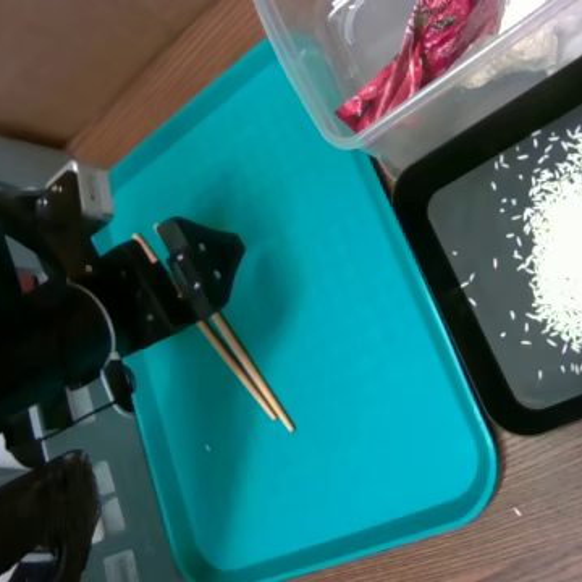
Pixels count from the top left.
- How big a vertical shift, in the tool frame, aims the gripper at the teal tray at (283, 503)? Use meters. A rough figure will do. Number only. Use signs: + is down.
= 0.26
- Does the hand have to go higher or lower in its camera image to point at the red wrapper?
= up
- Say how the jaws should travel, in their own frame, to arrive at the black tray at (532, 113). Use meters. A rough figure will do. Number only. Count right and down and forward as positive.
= (0.12, -0.03, 0.28)
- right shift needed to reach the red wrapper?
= Yes.
